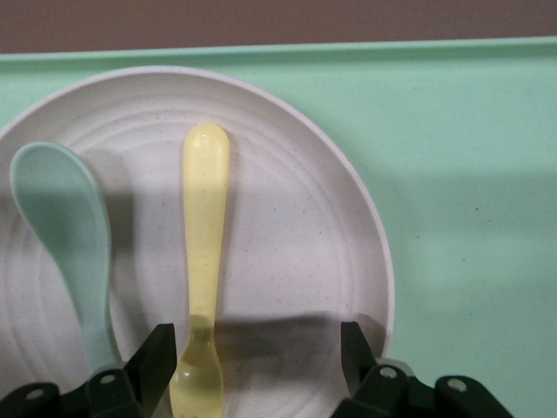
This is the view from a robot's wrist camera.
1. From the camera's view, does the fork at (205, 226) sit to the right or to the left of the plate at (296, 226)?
Left
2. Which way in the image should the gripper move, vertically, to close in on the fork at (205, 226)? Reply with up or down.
Up
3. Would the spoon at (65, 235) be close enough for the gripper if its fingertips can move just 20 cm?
Yes
